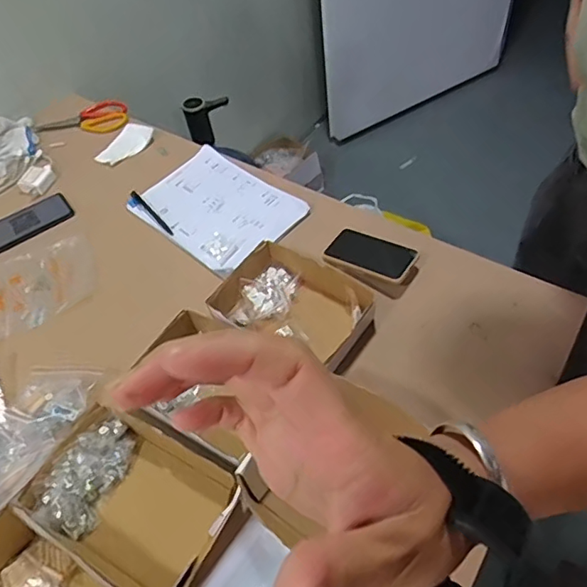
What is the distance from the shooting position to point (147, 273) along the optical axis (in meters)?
0.953

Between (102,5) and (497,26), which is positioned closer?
(102,5)

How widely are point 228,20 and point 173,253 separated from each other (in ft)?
3.344

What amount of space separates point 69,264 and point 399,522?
902mm

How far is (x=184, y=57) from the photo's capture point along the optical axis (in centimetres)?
166.2

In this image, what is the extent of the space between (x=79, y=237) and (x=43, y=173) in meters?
0.189

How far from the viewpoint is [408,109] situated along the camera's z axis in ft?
6.502

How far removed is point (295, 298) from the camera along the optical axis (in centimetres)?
85.8

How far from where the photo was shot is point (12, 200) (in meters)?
1.066

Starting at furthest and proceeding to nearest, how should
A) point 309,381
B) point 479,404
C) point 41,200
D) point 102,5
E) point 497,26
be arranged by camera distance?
point 497,26 > point 102,5 > point 41,200 > point 479,404 > point 309,381

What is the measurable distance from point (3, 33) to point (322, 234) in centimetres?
75.7

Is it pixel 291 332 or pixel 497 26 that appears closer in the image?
pixel 291 332

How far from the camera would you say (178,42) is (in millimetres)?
1635

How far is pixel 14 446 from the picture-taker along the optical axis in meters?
0.735

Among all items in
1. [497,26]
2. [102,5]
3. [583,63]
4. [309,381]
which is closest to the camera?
[309,381]

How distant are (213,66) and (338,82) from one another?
44.8 cm

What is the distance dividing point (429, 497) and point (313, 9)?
68.95 inches

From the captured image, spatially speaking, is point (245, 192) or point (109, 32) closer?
point (245, 192)

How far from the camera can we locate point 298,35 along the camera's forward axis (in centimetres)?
172.3

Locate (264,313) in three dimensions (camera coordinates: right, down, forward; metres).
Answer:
(-0.044, 0.032, 0.853)

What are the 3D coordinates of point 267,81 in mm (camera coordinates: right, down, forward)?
(-83, -727, 1828)

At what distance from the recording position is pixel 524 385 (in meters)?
0.754

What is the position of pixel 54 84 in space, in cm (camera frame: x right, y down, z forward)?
(-52.3, -46.2, 121.9)
